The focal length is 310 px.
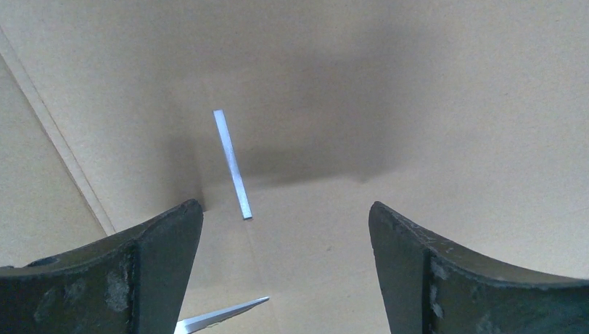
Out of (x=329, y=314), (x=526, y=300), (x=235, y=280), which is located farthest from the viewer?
(x=329, y=314)

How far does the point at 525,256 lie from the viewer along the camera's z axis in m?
0.221

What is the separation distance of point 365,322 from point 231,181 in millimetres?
150

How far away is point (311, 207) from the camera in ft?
0.536

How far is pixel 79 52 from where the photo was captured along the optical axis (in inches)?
4.37

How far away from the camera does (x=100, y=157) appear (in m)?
0.130

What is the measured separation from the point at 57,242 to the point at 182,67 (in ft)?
0.337

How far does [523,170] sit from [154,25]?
204 mm

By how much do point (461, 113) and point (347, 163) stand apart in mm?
62

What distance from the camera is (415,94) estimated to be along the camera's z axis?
144 mm

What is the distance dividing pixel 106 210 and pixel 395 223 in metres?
0.125

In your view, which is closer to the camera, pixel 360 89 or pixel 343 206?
pixel 360 89

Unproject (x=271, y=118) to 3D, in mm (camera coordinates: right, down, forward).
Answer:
(-10, -21, 137)

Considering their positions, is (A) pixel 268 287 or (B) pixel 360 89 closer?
(B) pixel 360 89

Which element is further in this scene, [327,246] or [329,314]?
[329,314]

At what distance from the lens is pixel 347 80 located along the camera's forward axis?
0.443 feet

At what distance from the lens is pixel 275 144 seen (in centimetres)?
14.3

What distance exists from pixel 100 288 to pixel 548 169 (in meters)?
0.228

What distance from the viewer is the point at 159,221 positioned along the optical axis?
0.357 ft

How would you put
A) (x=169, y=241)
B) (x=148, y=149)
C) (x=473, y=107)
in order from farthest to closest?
(x=473, y=107), (x=148, y=149), (x=169, y=241)

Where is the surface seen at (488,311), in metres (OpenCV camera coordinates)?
(0.035, 0.026, 0.056)

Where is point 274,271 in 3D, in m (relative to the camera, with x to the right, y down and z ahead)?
(-0.011, 0.060, 0.180)

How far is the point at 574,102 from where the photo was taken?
6.46 inches
